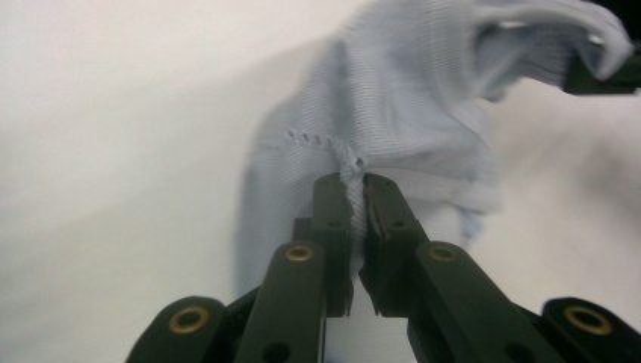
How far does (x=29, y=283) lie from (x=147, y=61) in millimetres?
145

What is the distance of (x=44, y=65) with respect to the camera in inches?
7.73

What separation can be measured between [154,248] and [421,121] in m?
0.145

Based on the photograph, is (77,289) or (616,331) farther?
(77,289)

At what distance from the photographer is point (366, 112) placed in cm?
12.5

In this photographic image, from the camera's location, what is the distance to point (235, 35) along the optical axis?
0.248 m

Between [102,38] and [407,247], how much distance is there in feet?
0.794

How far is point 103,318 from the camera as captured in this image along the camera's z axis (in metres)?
0.150

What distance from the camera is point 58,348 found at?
14.1 centimetres

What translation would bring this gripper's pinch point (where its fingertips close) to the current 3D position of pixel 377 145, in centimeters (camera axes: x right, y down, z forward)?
(1.1, -2.1, 0.7)

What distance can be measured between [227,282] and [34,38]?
19.4 centimetres

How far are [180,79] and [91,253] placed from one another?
120 mm

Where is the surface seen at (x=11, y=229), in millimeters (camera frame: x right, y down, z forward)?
(-148, 23, 156)

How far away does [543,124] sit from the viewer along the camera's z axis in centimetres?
30.4

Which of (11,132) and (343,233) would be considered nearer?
(343,233)

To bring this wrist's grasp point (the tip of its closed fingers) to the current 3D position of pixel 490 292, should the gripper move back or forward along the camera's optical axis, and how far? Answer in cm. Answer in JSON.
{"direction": "back", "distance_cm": 5.4}

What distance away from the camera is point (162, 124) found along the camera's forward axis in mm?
200

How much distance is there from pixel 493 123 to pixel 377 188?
9.21 inches

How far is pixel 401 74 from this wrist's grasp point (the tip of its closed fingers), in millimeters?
67

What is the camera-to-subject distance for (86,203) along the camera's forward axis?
0.170m

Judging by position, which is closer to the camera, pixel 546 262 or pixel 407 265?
pixel 407 265

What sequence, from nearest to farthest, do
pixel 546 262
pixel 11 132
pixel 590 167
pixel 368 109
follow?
pixel 368 109
pixel 11 132
pixel 546 262
pixel 590 167

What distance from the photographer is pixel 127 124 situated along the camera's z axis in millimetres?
194

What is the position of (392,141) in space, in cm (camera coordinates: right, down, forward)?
(2.7, -1.5, 12.4)

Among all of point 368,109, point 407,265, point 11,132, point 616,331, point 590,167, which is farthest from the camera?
point 590,167

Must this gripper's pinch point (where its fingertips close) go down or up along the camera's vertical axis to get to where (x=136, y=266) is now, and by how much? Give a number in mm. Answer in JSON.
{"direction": "down", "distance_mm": 35}

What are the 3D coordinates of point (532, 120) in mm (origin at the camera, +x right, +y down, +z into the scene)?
(196, -57, 301)
